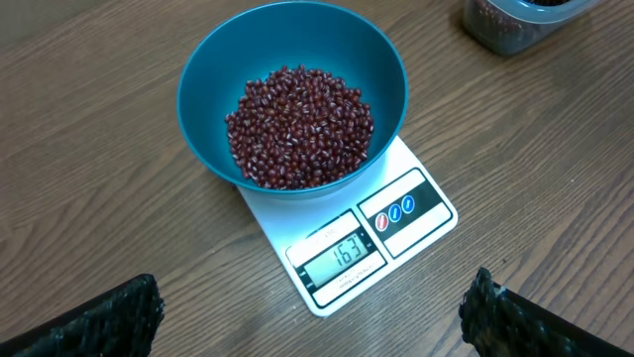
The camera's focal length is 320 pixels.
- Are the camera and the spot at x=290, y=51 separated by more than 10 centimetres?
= yes
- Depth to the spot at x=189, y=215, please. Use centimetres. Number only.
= 30.3
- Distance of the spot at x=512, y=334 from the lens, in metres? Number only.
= 0.076
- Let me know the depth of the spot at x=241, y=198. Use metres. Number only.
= 0.309
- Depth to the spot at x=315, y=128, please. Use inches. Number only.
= 10.5
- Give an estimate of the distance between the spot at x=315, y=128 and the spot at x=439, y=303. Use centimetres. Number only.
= 17.9
